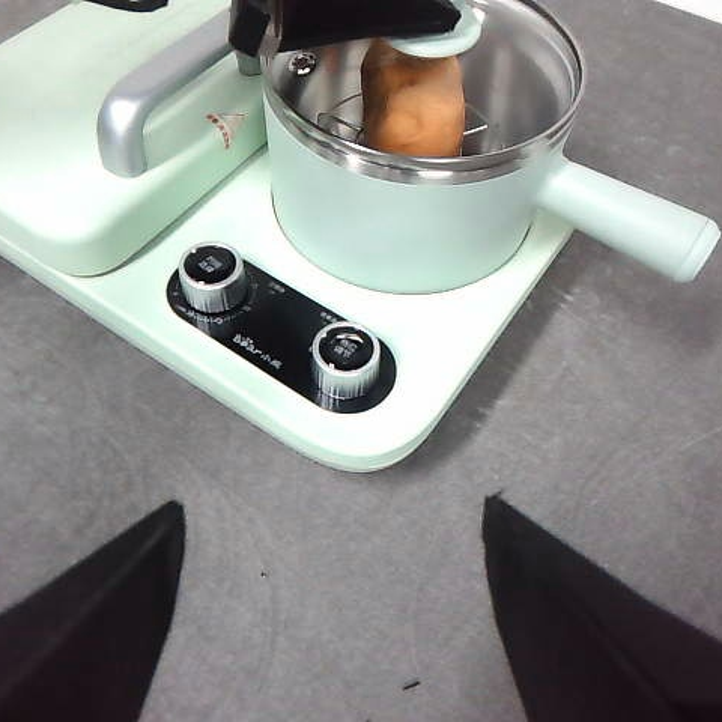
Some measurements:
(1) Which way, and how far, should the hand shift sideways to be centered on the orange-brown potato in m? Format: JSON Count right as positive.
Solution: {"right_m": 0.038}
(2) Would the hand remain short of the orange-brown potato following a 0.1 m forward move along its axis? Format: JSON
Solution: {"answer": true}
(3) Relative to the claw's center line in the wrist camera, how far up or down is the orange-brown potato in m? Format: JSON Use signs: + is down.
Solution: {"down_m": -0.073}
